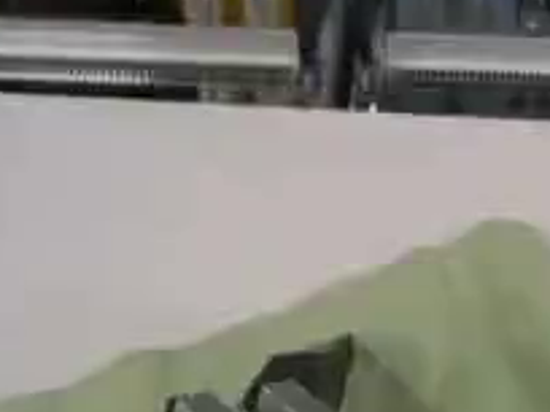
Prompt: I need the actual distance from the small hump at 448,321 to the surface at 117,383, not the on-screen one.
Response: 8.1 cm

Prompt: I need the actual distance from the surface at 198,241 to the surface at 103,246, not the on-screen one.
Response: 2.5 cm

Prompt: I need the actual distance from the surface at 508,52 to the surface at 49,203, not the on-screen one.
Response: 81.4 cm

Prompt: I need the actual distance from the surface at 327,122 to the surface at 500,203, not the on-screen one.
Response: 6.8 cm

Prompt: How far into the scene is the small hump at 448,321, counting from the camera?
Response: 22.9 cm

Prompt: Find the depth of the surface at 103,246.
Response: 26.6 cm

